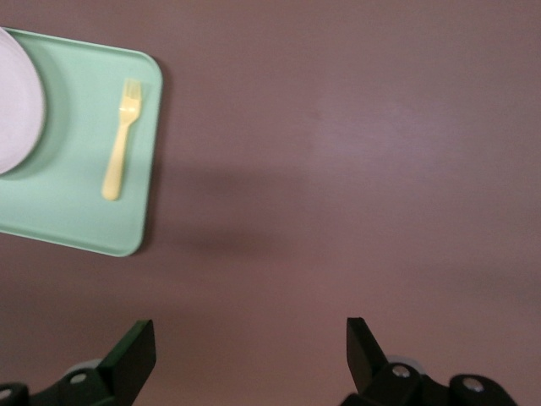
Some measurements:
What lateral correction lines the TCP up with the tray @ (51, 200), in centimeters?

left 28.8 centimeters

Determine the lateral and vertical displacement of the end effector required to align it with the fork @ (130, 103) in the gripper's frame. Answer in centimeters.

left 16.5 centimeters; up 15.7 centimeters

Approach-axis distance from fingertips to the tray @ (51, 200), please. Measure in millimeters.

about 288 millimeters

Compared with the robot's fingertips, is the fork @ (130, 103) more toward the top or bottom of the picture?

top

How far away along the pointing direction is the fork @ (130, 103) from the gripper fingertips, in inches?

about 10.5 inches

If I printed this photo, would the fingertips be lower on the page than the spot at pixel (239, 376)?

no

